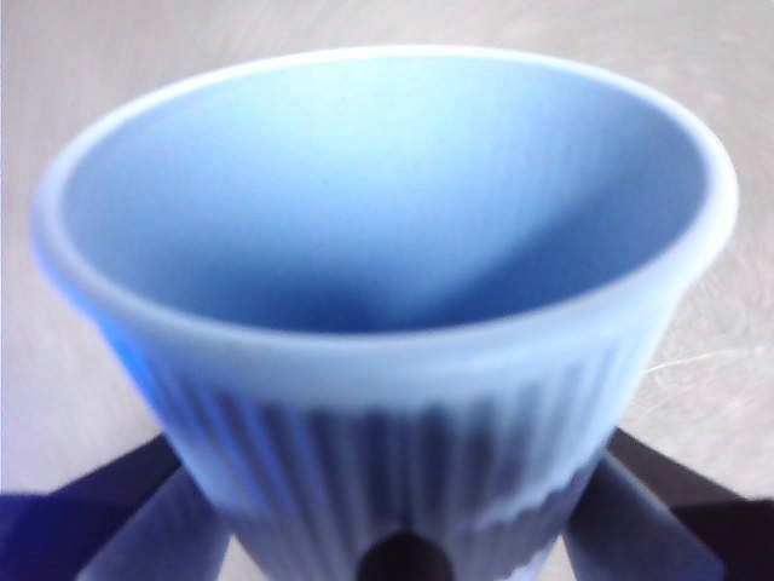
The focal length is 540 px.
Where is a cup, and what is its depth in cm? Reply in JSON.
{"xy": [387, 304], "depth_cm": 12.6}
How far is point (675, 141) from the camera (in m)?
0.073
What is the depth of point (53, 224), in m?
0.061
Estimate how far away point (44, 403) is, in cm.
18.3
